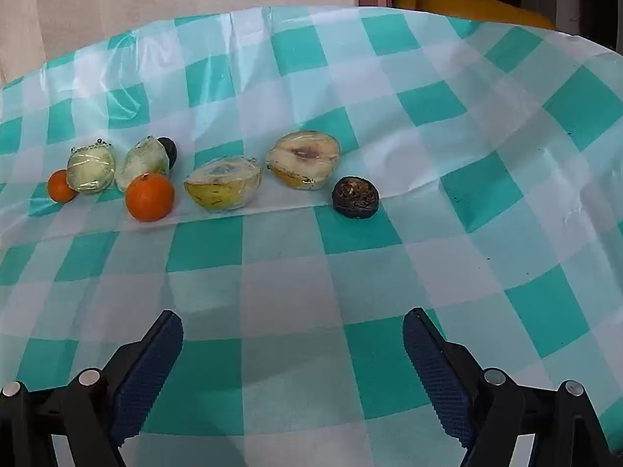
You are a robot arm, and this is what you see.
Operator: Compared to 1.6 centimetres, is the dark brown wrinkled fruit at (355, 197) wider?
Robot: Yes.
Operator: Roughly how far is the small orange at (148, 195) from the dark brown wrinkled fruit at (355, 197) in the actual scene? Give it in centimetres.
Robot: Straight line: 16.5 centimetres.
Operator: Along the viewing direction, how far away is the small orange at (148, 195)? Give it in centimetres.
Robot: Somewhere near 23.4 centimetres.
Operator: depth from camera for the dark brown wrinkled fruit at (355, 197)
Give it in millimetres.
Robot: That's 227 millimetres.
